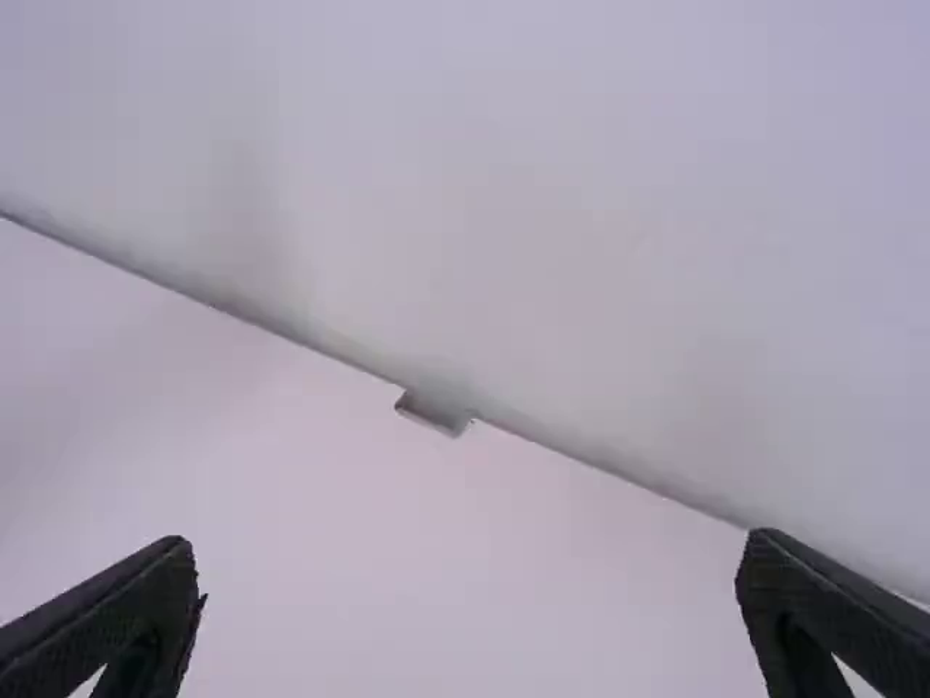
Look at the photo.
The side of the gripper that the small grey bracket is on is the left.
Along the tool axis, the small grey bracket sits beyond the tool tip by 14.3 inches.
